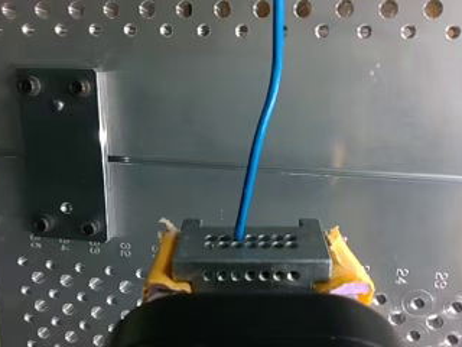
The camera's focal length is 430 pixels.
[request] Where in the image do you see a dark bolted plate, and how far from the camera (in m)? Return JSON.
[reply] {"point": [59, 152], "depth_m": 0.251}
